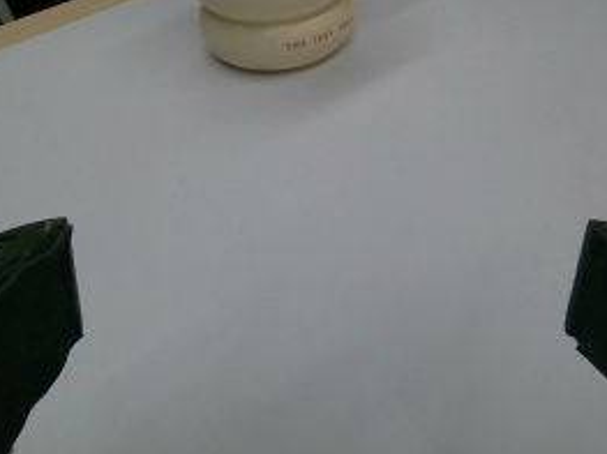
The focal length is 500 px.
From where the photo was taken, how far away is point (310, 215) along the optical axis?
23.5 cm

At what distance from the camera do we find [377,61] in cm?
32.1

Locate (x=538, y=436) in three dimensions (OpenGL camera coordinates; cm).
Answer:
(7.6, -6.8, -16.3)

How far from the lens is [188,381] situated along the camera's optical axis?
18.2cm

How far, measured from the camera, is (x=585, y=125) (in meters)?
0.27

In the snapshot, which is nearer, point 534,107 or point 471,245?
point 471,245

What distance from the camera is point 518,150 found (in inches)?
10.08

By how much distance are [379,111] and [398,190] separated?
0.06 meters

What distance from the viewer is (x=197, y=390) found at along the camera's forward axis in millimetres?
179

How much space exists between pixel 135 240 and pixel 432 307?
0.443 ft

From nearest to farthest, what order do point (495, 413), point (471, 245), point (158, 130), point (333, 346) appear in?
1. point (495, 413)
2. point (333, 346)
3. point (471, 245)
4. point (158, 130)

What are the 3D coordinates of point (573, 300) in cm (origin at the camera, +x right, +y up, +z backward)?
(4.9, -1.3, -9.1)

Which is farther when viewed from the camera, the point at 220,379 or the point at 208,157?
the point at 208,157

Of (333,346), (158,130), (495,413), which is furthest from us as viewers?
(158,130)

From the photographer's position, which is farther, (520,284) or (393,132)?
(393,132)

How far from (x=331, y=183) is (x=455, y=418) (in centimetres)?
12.3

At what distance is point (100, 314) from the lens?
20.3 centimetres

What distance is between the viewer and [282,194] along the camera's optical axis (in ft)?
0.80

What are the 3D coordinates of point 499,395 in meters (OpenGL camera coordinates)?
(0.067, -0.058, -0.173)

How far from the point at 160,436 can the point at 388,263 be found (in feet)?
0.36

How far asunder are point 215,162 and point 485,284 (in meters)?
0.15

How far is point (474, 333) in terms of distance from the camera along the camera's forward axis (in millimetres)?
189

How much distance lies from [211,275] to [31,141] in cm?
15.6
